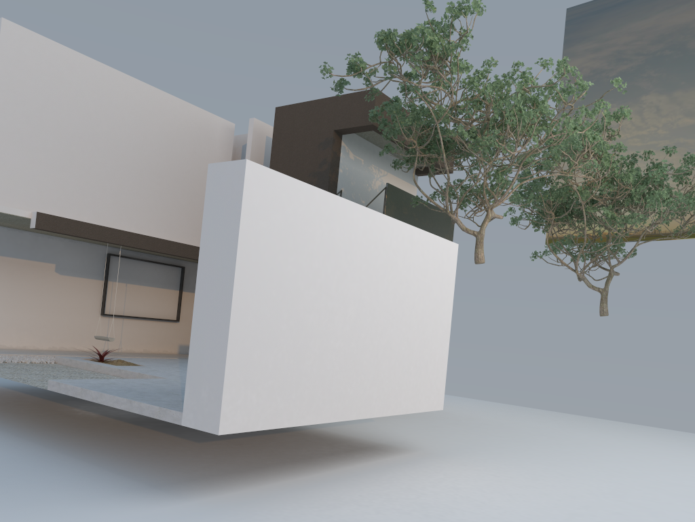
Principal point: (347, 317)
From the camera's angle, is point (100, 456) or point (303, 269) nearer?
point (303, 269)

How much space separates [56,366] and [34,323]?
2521 mm

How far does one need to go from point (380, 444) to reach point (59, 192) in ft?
25.8

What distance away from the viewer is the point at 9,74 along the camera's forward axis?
1066cm

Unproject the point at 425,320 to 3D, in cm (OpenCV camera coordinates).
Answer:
(102, 4, 787)

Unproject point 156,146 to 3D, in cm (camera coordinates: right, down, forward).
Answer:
(-421, -377, 1321)

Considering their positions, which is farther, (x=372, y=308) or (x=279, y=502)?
(x=372, y=308)

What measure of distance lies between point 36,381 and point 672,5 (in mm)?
21981

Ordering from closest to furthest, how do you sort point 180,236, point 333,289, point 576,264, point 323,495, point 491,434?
point 323,495
point 333,289
point 491,434
point 180,236
point 576,264

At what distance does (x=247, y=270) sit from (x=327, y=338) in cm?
134

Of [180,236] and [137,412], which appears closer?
[137,412]

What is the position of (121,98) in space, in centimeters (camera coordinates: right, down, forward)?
(-469, -454, 1245)

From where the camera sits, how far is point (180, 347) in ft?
46.3

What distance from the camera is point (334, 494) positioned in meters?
5.94

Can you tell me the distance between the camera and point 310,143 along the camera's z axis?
12.9 metres

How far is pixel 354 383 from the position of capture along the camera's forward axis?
665 cm

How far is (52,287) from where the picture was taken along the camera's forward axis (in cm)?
1154

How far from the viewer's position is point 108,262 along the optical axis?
40.5ft

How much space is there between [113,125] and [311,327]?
8.77m

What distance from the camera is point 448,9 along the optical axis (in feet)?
26.6

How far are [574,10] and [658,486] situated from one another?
20.2 meters

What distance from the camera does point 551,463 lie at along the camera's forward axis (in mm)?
8641

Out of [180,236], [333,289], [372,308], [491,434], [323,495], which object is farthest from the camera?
[180,236]
